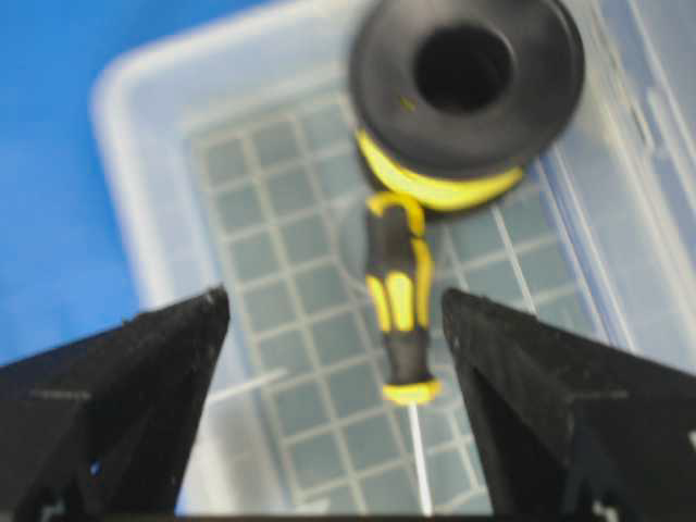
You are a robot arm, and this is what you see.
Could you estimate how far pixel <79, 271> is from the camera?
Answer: Looks like 34.6 centimeters.
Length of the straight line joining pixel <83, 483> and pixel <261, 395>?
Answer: Straight line: 24.6 centimeters.
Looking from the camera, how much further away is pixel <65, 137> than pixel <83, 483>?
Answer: By about 26.3 centimeters.
